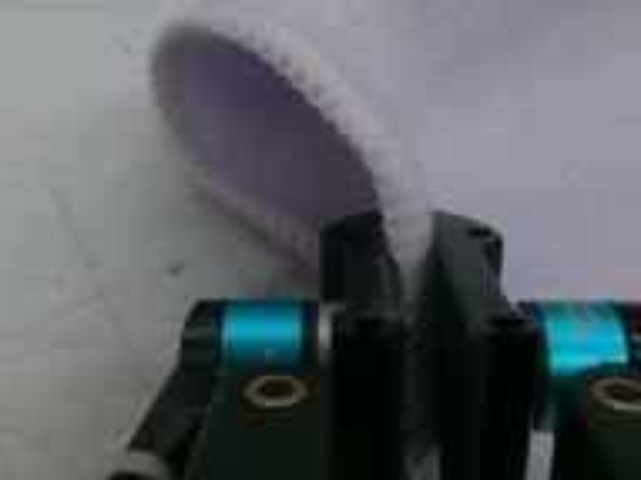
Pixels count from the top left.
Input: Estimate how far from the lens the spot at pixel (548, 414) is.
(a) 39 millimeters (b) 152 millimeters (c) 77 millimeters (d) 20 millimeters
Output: c
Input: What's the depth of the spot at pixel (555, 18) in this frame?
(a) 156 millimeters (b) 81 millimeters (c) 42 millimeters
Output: a
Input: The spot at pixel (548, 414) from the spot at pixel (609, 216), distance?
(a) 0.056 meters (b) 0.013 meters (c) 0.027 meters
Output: a
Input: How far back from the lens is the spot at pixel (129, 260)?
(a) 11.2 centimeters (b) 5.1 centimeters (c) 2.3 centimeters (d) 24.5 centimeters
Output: a
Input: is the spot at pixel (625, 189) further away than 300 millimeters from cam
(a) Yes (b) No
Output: b
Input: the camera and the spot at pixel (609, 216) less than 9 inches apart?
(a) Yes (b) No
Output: a
